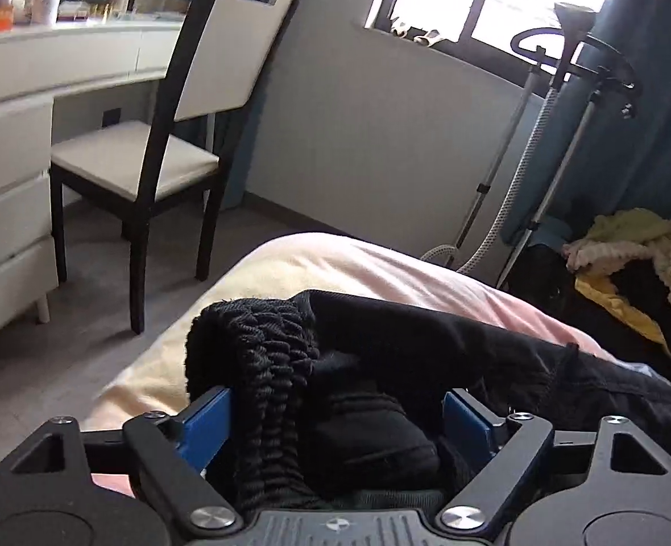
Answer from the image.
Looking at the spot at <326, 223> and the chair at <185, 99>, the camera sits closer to the chair at <185, 99>.
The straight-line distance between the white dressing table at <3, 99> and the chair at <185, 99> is 35.7cm.
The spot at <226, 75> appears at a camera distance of 79.6cm.
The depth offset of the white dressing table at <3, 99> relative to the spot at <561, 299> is -46.0cm.
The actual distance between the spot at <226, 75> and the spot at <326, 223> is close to 89.2cm.
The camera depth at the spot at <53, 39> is 57.5cm.
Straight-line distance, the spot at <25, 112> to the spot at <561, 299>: 128.5cm.
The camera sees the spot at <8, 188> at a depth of 64.2cm.
